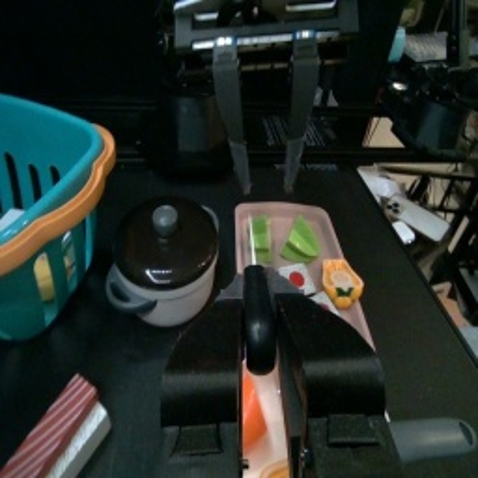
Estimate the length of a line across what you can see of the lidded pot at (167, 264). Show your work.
True span ≈ 9.5 cm
Edge pixels: (114, 249), (213, 271)
Apparent span = √((213 - 114)² + (271 - 249)²) = 101 px
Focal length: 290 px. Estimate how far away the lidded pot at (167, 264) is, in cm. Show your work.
Distance from the camera = focal length × true span / apparent span = 290 × 9.5 / 101 = 27.3 cm
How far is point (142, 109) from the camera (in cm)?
59.5
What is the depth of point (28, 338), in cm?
27.9
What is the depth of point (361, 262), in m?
0.394
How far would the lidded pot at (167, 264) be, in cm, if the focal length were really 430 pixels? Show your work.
Distance from the camera = focal length × true span / apparent span = 430 × 9.5 / 101 = 40.4 cm
